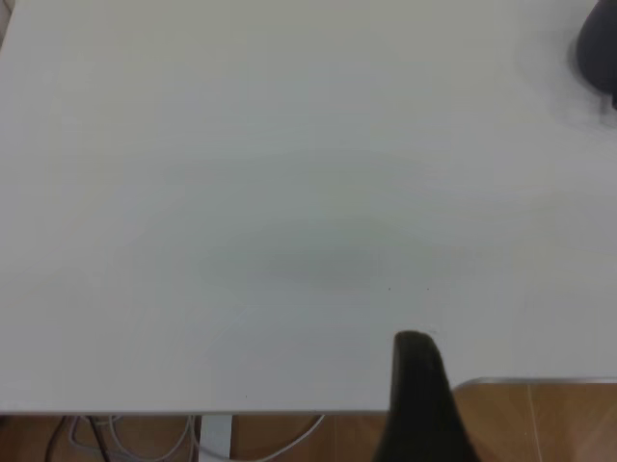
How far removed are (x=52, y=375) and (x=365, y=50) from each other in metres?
0.415

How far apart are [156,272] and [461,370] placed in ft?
0.857

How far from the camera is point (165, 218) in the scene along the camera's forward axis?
0.522 meters

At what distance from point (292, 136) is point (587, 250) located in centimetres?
27.9

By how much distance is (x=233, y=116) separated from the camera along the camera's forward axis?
566 millimetres

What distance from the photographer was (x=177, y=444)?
127.4 centimetres

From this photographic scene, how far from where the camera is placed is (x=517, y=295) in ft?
1.606

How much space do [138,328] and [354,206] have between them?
210 mm

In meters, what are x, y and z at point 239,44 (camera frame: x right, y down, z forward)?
(-0.077, -0.197, 0.603)

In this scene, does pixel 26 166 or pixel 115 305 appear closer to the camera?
pixel 115 305

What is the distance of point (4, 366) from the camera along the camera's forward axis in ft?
1.535

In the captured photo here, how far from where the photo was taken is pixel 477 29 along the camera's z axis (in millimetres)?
610

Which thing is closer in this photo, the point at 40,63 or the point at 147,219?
the point at 147,219

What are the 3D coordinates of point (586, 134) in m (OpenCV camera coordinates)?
(0.253, -0.097, 0.556)

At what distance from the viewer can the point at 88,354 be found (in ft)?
1.546

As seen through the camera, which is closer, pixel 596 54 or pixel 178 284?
pixel 178 284

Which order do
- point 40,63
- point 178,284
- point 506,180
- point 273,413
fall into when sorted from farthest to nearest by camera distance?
point 40,63 > point 506,180 > point 178,284 > point 273,413

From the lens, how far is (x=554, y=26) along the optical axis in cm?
61.1

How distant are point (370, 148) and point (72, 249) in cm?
27.9

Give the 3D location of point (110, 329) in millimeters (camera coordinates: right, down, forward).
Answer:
(-165, 74, 479)

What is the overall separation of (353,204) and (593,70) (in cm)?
26.7

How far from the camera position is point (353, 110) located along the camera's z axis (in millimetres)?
569

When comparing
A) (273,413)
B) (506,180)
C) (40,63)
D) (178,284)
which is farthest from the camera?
(40,63)
